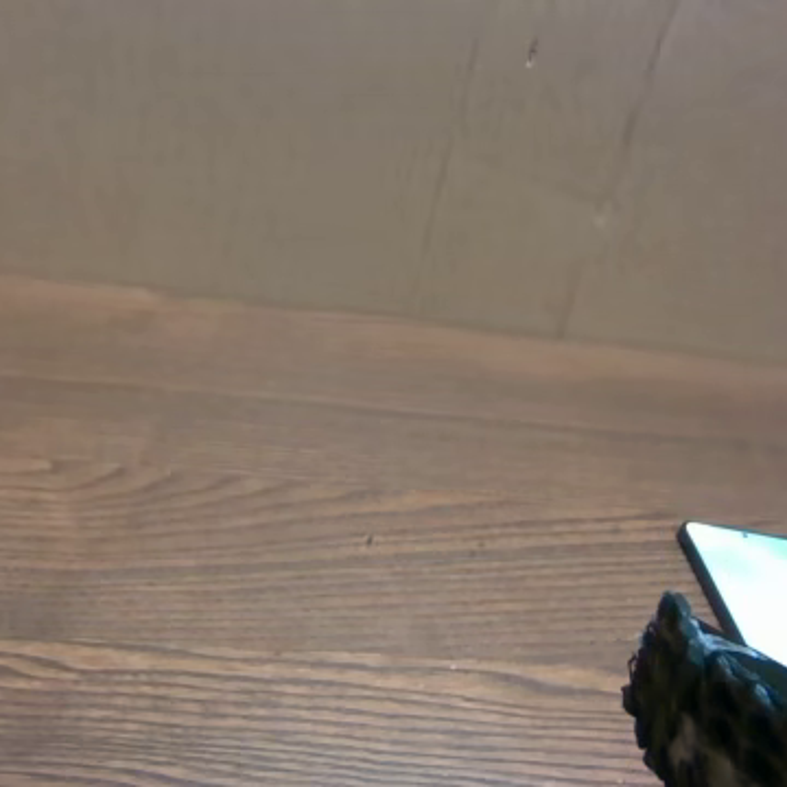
* **fingertips to the phone at pixel (783, 611):** 15 in
